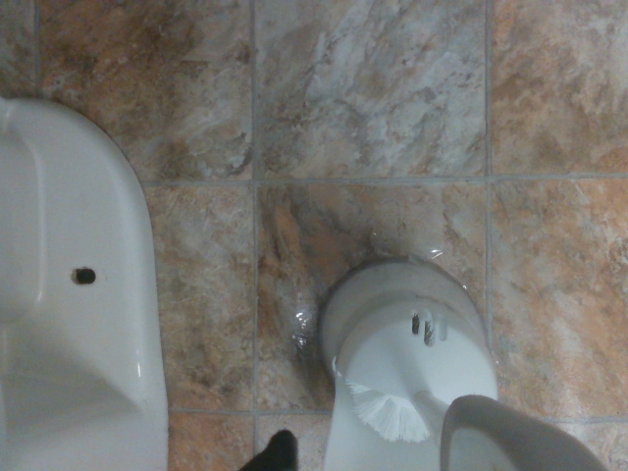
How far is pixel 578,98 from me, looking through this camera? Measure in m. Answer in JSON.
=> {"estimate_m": 0.498}
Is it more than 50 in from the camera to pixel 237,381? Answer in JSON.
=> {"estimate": false}
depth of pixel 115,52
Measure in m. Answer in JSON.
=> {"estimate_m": 0.535}
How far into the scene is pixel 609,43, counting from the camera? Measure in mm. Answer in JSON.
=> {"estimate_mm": 496}
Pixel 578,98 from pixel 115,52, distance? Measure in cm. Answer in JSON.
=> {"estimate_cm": 40.1}
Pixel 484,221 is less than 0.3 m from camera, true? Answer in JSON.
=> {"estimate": false}
